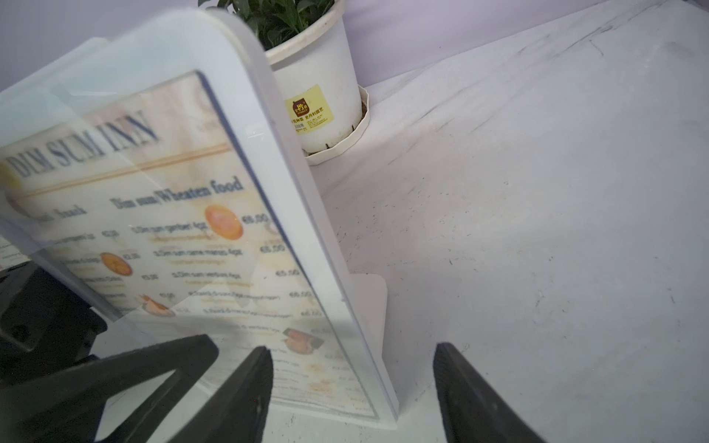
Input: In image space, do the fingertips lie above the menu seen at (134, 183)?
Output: no
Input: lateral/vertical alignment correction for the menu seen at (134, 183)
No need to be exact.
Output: left 8 cm, then up 6 cm
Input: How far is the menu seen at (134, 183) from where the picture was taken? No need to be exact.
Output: 9 cm
